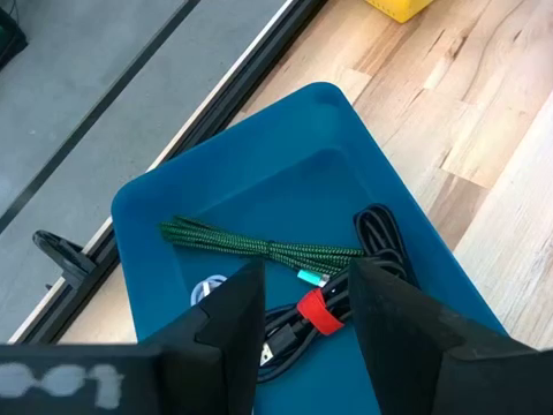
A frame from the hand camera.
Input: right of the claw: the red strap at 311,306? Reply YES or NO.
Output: YES
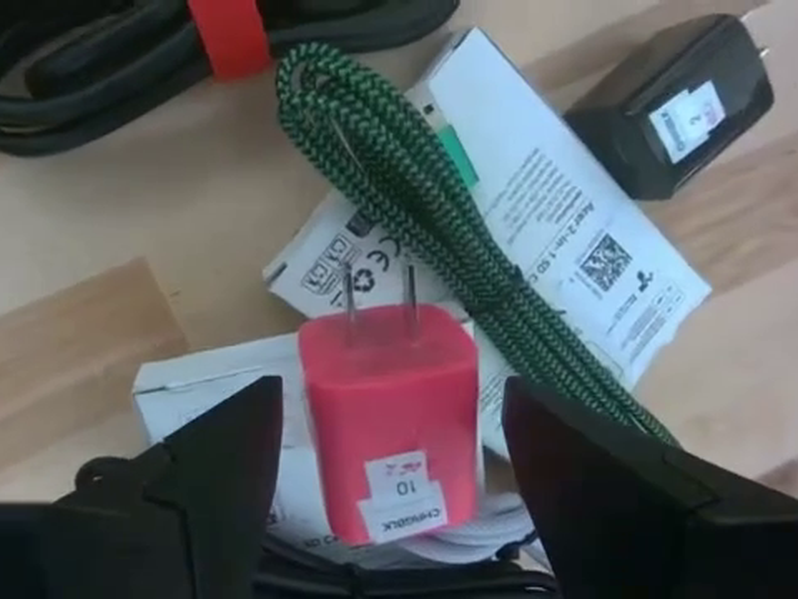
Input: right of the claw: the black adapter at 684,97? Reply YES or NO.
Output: YES
